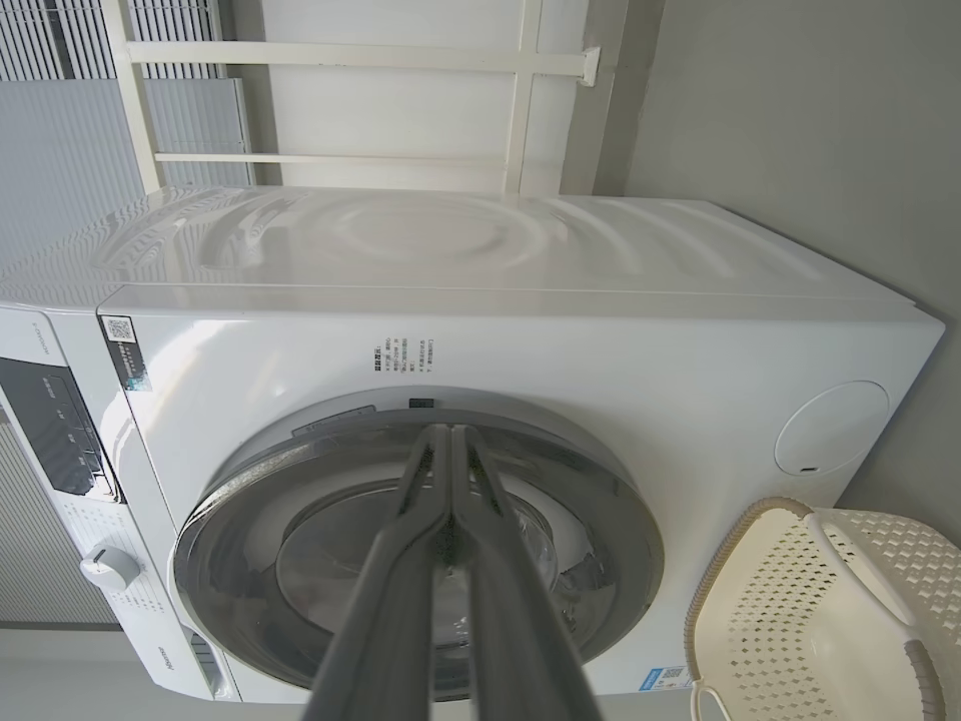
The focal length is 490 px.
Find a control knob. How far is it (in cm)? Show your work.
Position in the image: (110, 570)
Endpoints: (91, 551), (129, 585)
Size in the image = √((129 - 91)² + (585 - 551)²) = 51 px
Actual size ≈ 5.2 cm
Depth = focal length · actual size / size in the image = 490 · 5.2 / 51 = 50.0 cm
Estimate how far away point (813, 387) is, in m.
0.389
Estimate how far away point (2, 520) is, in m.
1.514
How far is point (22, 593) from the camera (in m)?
1.697
